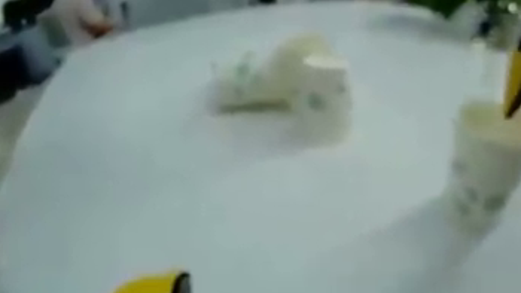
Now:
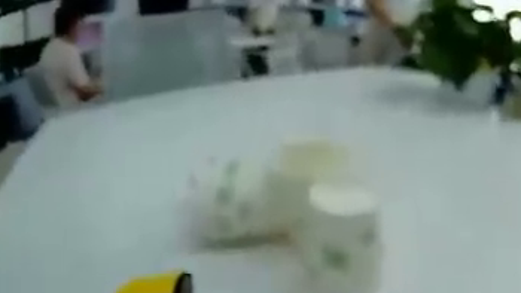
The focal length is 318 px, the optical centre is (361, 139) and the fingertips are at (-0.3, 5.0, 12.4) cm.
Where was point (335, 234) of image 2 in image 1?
[318, 86]
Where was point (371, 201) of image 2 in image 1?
[346, 64]
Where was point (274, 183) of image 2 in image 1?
[279, 59]
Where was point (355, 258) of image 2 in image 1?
[332, 104]
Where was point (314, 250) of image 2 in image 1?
[303, 103]
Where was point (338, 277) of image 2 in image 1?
[319, 116]
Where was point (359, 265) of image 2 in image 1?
[334, 109]
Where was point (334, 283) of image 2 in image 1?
[316, 125]
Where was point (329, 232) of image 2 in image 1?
[314, 84]
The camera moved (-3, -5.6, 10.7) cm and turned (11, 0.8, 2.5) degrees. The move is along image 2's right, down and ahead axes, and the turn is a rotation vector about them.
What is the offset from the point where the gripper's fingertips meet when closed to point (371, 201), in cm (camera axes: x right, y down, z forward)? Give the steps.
In image 1: (346, 64)
Lens distortion: small
Without the rotation = (346, 64) rotated by (-11, -0.8, -2.5) degrees = (340, 127)
Shift in y = 127 - 201 = -74 px
Pixels from centre = 127 - 139 = -12 px
Depth = (focal length * move down - pixels from centre * move ahead) / shift = (318 * (-5.6) - (-12) * 10.7) / (-74) = (-1780.8 - (-128.4)) / (-74) = -1652.4 / (-74) = 22.3 cm
Right of the camera = (x - centre x) * depth / focal length = (371 - 361) * 22.3 / 318 = 0.7 cm
Down from the camera = (y - centre y) * depth / focal length = (201 - 139) * 22.3 / 318 = 4.3 cm
From the fingertips = (right, down, depth) - fingertips = (0.7, 4.3, 22.3) - (-0.3, 5.0, 12.4) = (1.0, -0.7, 9.9) cm
Would the fingertips close on that exact spot? no
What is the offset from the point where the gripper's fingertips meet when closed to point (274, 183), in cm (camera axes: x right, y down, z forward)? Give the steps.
In image 1: (279, 59)
Lens distortion: too large to triangulate
Estimated depth ~ 25.7 cm
Right of the camera ~ -7.3 cm
Down from the camera ~ 3.7 cm
From the fingertips = (right, down, depth) - fingertips = (-7.3, 3.7, 25.7) - (-0.3, 5.0, 12.4) = (-7.0, -1.3, 13.3) cm
Would the fingertips close on that exact spot? no
